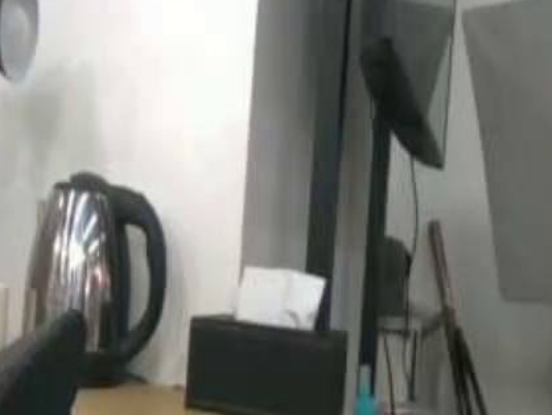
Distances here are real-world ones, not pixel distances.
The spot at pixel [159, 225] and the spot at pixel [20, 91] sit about 0.35 meters from each other.
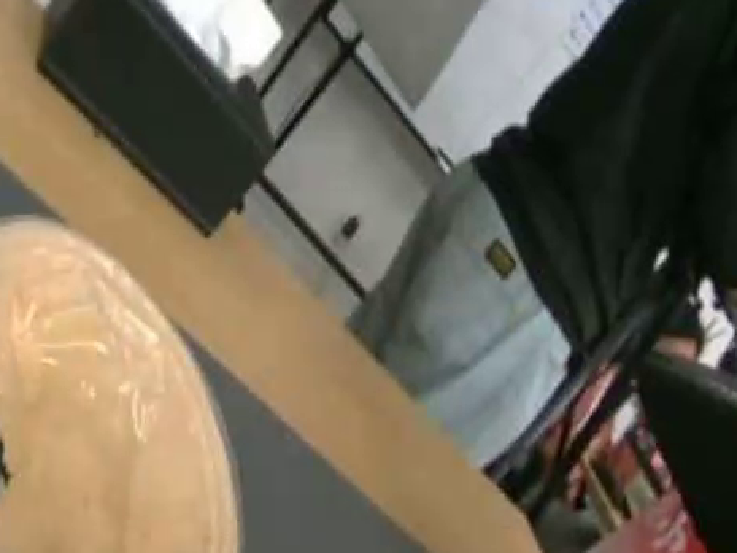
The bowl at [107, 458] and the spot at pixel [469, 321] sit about 1.07 meters from each other.
